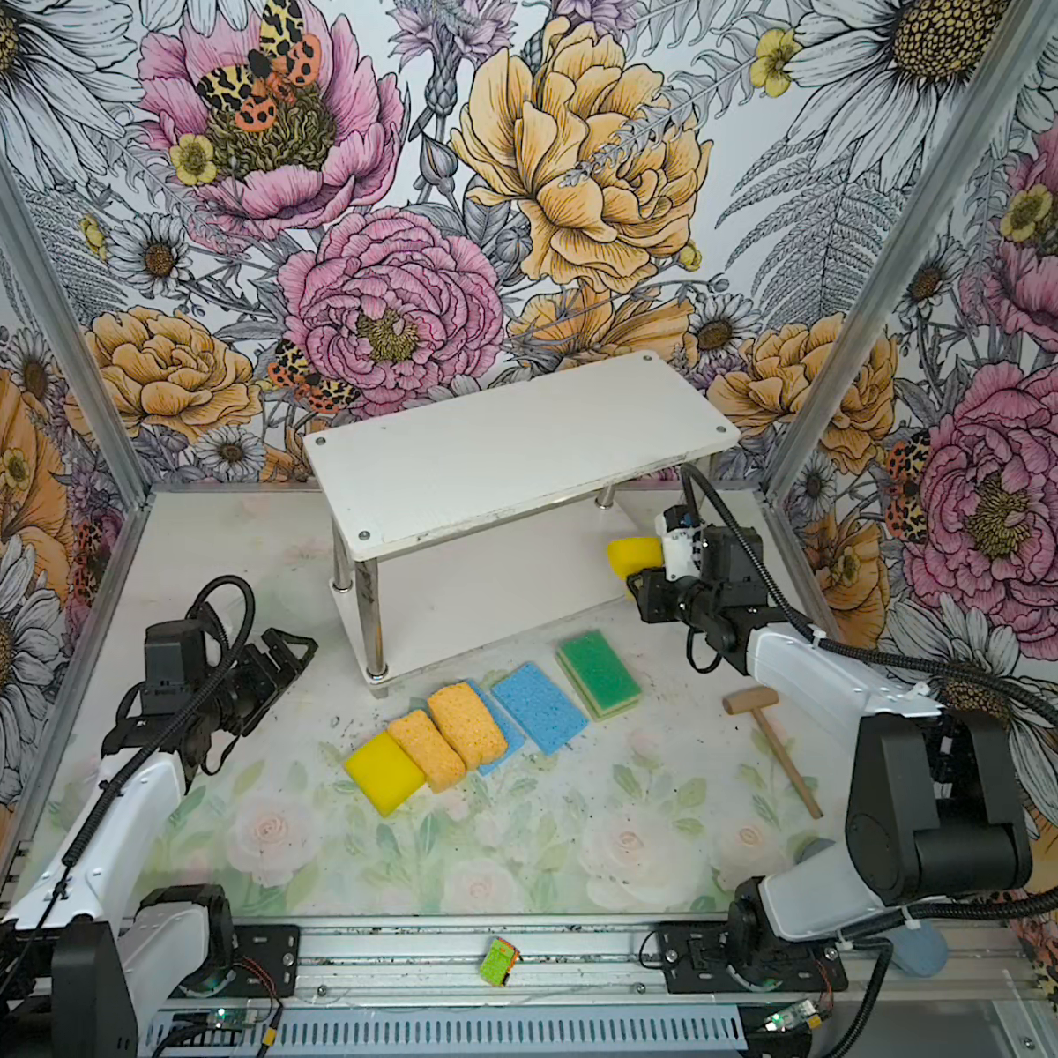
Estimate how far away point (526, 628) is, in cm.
98.9
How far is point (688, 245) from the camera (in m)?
0.950
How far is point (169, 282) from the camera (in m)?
0.986
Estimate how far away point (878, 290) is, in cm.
97.2
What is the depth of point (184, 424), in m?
1.179
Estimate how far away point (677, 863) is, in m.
0.830
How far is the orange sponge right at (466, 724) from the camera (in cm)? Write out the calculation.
Opposite edges: (443, 685), (489, 762)
True size ≈ 11.9 cm
Size in the image = √((489 − 443)² + (762 − 685)²) = 90 px
Focal length ≈ 670 px
Distance = focal length × true size / size in the image = 670 × 11.9 / 90 = 88.6 cm
